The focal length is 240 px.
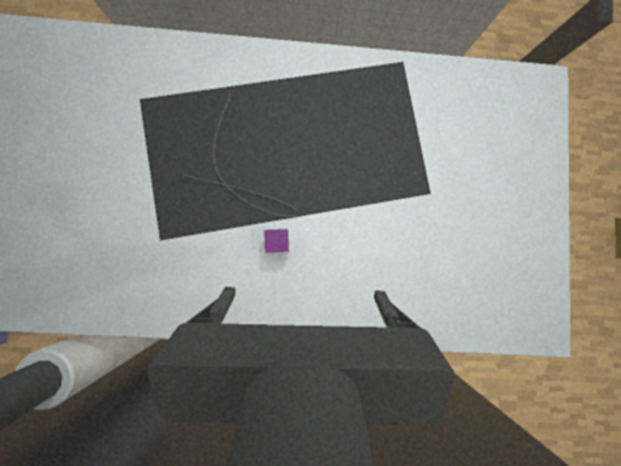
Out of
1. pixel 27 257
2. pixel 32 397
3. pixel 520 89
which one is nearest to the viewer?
pixel 32 397

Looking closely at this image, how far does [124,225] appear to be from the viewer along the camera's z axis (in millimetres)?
412

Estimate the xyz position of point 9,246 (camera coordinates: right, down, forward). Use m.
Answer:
(-0.497, 0.023, 0.402)

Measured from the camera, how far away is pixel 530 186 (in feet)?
1.465

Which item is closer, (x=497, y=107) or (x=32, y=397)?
(x=32, y=397)

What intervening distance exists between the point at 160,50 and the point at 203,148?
0.195 meters

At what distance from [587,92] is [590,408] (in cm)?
164.0

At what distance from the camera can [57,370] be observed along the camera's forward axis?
0.371 metres

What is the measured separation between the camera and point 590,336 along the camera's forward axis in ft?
4.063

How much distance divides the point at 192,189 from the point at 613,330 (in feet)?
6.615

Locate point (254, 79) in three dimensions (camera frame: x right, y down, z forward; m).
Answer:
(-0.101, -0.275, 0.438)

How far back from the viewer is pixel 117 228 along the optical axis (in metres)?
0.411

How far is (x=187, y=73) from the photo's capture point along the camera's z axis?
43.3cm

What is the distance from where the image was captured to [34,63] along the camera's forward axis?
0.423 m

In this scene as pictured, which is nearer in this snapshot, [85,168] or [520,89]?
[85,168]

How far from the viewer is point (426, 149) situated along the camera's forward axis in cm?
44.3

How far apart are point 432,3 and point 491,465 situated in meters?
1.033
